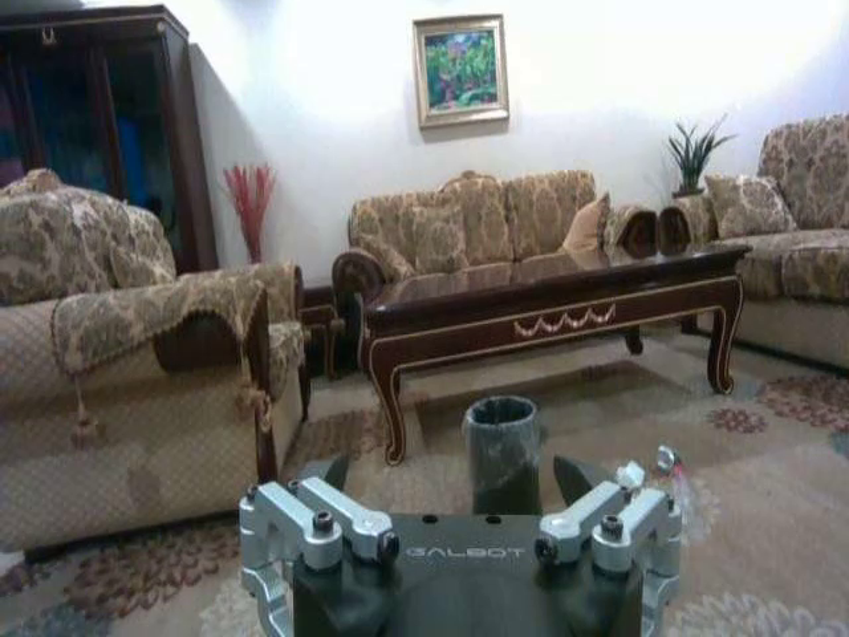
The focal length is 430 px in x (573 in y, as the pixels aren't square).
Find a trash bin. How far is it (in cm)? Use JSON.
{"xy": [518, 478], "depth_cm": 126.2}
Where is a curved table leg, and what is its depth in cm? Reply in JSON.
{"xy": [726, 317], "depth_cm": 187.6}
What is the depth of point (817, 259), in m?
1.877
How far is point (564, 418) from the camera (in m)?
1.937
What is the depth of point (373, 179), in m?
3.609
